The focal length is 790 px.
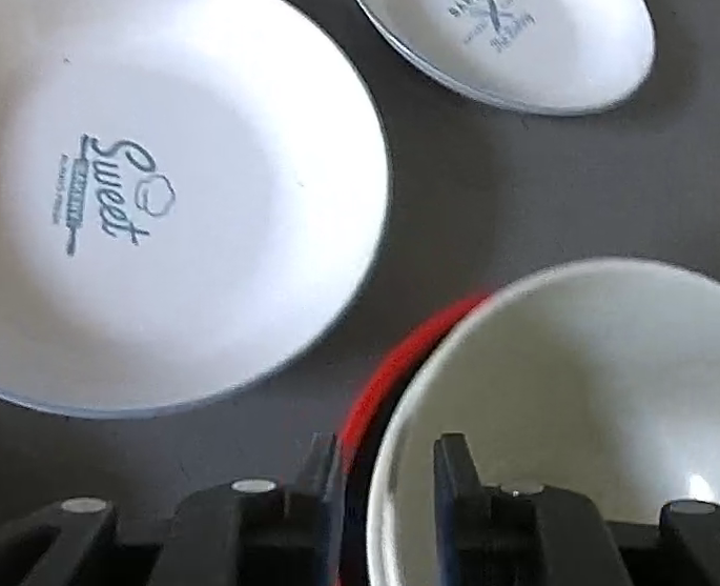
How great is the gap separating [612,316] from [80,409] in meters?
0.166

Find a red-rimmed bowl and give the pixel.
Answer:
(404,344)

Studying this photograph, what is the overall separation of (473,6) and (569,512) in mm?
360

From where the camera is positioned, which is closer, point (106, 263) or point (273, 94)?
point (106, 263)

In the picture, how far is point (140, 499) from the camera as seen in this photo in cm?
26.2

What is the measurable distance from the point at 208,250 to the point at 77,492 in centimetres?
10.7

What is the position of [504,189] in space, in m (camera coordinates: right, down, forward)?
(0.068, -0.048, 0.362)

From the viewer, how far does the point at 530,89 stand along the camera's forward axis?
38.6cm

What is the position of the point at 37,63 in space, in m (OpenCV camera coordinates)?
(-0.143, -0.099, 0.313)

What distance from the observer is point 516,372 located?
21.5cm

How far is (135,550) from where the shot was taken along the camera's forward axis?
0.297 ft

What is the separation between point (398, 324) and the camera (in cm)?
31.8

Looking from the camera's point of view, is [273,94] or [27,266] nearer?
[27,266]

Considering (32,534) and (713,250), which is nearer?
(32,534)

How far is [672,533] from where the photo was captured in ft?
0.290

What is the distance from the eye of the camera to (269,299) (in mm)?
294

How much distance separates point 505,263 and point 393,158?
70 mm

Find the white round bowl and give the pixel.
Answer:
(624,439)

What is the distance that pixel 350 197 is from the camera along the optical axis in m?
0.304
